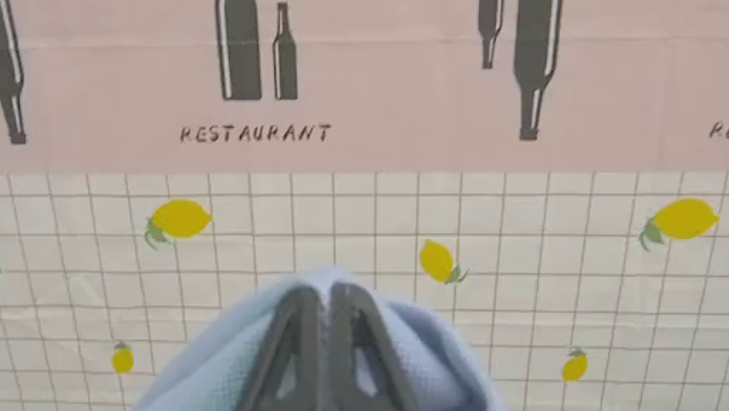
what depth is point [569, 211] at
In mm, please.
Roughly 817 mm
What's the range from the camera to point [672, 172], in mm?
Roughly 804 mm
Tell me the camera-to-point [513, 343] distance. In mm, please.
Roughly 874 mm
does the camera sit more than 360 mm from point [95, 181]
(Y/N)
Y
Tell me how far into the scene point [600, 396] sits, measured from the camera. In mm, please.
Roughly 899 mm
